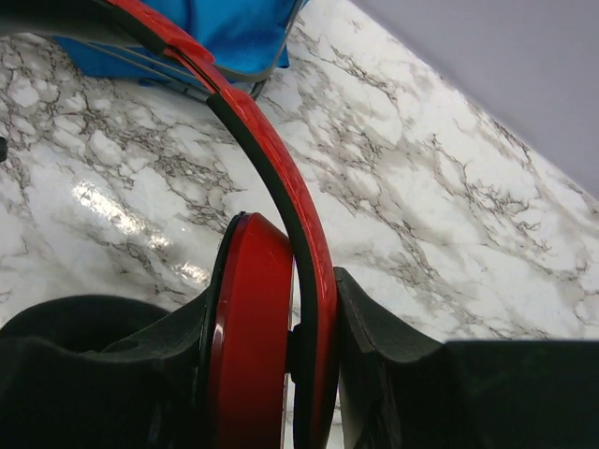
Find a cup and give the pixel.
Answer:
[80,320]

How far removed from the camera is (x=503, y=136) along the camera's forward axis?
1.533 feet

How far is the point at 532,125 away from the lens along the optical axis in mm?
455

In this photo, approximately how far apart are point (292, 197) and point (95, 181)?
1.034 feet

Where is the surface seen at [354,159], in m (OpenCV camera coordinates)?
(0.059, -0.075, 0.413)

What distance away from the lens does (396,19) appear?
0.455 m

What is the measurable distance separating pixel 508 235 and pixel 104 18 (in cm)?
45.6

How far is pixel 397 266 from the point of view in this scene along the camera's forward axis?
1.296 ft

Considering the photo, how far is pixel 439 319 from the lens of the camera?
0.391 m

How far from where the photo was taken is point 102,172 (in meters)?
0.352

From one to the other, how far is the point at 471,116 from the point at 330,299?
0.443 metres

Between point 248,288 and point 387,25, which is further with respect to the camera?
point 387,25

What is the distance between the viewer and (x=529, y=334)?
41.0 centimetres

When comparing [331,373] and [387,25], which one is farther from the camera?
[387,25]

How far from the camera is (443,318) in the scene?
0.393 m

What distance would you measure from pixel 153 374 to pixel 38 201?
0.359 metres

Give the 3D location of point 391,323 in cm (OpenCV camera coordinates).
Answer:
(2.2, 2.3, 8.9)

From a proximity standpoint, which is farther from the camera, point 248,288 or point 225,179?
point 225,179
